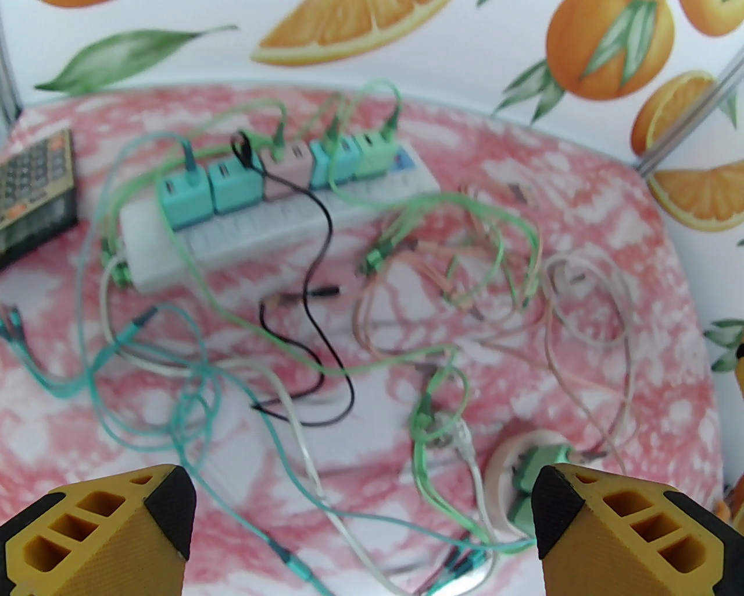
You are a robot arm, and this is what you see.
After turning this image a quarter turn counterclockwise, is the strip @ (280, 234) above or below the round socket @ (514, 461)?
below
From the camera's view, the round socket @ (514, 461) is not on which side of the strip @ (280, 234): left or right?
left
